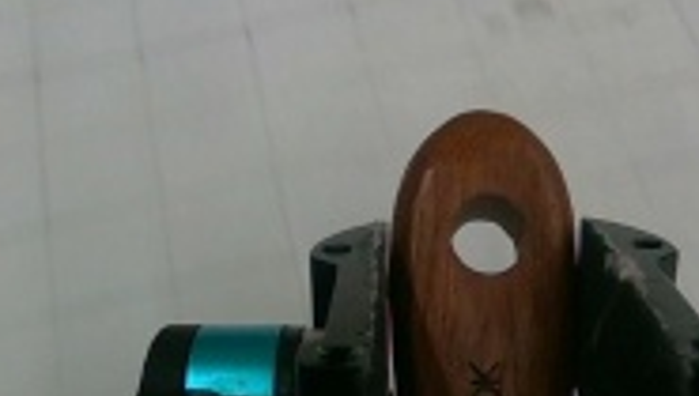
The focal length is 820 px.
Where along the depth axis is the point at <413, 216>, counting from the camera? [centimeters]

9.4 centimeters

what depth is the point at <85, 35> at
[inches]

7.7 inches

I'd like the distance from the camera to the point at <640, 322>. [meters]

0.074 meters

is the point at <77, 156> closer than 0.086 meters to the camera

no

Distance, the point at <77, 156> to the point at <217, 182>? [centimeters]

3.2 centimeters

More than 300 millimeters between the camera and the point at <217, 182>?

no

